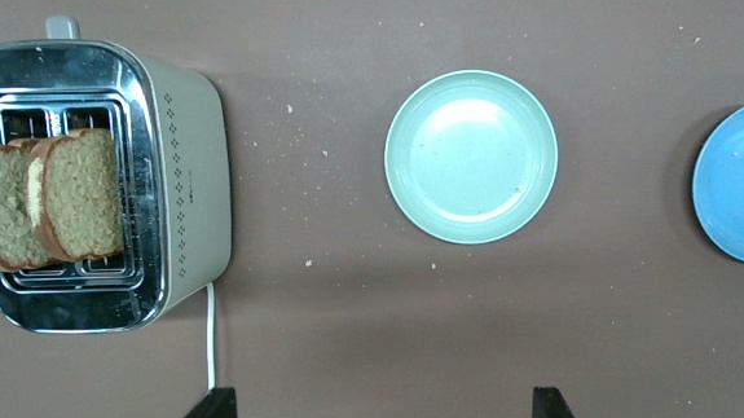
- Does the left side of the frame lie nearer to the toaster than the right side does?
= yes
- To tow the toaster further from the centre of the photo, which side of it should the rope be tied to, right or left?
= left
